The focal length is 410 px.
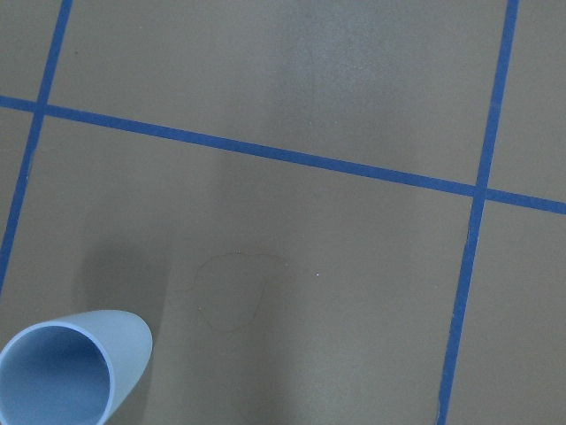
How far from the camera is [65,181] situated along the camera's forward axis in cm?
36.8

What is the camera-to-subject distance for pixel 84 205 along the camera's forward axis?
1.202 feet

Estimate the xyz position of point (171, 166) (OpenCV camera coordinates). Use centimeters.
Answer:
(-10.1, -4.0, 36.6)

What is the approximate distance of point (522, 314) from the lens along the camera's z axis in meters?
0.350

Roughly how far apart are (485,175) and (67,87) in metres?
0.384

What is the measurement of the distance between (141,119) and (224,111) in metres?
0.076

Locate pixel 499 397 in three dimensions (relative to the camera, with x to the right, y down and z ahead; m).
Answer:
(0.184, 0.160, 0.347)

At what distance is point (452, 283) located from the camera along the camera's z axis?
0.354 m

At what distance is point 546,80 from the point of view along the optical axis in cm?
36.1

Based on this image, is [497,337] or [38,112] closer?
[497,337]

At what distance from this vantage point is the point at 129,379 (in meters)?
0.281

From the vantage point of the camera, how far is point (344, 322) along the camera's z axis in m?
0.355

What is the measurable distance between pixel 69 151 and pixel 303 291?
246mm

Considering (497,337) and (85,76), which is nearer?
(497,337)

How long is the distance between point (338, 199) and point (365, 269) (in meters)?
0.066

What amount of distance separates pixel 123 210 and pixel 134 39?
0.515 feet

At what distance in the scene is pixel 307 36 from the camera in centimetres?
36.9

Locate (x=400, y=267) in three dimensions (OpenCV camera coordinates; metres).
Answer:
(0.102, 0.049, 0.356)

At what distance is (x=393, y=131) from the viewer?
14.26 inches

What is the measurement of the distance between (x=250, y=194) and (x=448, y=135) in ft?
0.600
